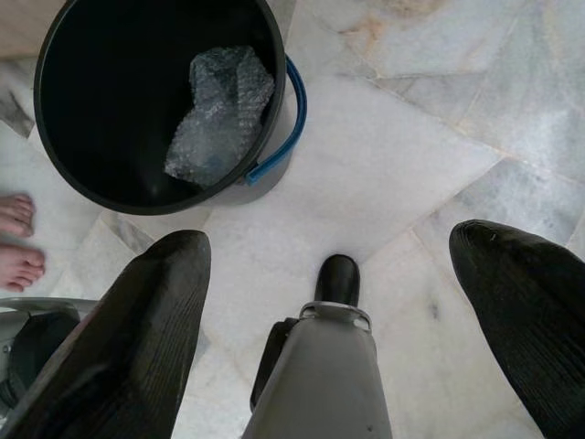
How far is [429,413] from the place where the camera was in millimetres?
617

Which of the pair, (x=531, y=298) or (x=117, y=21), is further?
(x=117, y=21)

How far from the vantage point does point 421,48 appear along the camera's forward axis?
0.61 meters

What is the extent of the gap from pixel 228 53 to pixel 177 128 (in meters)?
0.15

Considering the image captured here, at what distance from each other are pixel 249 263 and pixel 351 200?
0.692 feet

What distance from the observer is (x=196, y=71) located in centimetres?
56.7

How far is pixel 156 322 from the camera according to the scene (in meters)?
0.07

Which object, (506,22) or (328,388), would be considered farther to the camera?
(506,22)

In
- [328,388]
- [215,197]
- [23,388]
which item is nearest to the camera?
[328,388]

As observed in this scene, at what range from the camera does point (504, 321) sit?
0.08 m

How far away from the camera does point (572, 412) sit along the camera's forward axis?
0.200 ft

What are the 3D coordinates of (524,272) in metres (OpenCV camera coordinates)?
(0.044, 0.011, 0.070)

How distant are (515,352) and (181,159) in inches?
23.01

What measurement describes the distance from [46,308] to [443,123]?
1.962 feet

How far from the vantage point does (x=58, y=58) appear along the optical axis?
0.42 metres

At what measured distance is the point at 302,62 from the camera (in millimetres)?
637

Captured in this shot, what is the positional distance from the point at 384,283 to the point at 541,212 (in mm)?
275

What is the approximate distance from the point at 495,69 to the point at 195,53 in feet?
1.55

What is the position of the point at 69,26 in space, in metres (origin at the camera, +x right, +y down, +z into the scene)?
(-0.244, -0.207, 0.408)

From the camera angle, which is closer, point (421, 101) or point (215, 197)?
point (215, 197)

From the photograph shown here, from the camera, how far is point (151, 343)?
6.2cm

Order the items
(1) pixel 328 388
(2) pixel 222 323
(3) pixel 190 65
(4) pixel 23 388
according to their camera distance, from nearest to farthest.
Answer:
(1) pixel 328 388 → (4) pixel 23 388 → (3) pixel 190 65 → (2) pixel 222 323

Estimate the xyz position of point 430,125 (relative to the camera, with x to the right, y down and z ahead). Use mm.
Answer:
(230, -145, 609)
